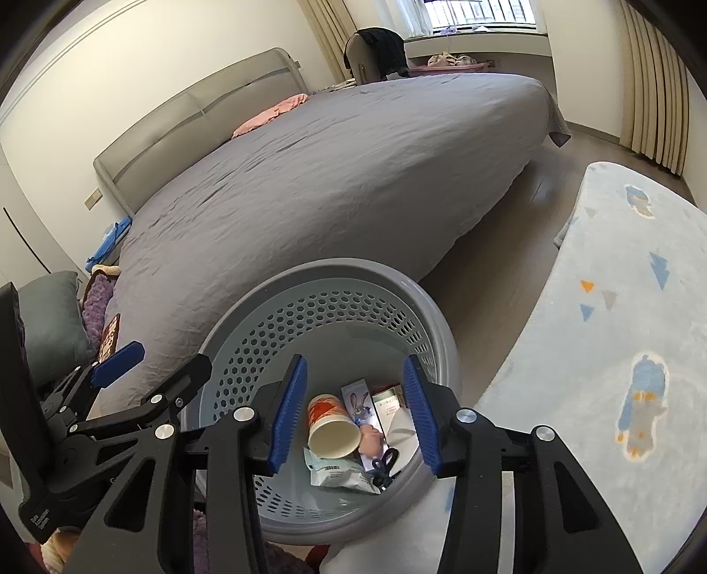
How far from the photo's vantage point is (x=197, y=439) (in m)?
0.071

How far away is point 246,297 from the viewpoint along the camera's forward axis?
29.1 centimetres

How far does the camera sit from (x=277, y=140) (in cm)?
83.3

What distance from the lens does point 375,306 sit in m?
0.288

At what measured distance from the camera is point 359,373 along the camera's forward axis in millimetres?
420

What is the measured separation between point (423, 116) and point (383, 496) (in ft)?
2.198

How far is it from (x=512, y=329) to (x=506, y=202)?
63.0 centimetres

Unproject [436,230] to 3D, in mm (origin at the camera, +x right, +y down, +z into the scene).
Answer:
(168, -146, 529)

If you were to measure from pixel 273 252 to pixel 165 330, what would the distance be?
0.195m

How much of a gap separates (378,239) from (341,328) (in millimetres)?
173

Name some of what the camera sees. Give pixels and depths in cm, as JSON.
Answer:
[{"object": "cup", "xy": [329, 426], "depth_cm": 33.2}]

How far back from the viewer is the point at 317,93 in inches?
78.46

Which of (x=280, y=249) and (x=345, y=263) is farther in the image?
(x=280, y=249)

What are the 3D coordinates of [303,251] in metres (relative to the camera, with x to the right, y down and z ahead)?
(-0.072, -0.071, 0.372)

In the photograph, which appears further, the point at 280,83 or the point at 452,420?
the point at 280,83

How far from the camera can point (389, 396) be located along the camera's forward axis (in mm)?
386

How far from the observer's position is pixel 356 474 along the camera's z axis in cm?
32.4

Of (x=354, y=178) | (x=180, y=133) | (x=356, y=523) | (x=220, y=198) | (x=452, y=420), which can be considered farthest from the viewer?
(x=180, y=133)
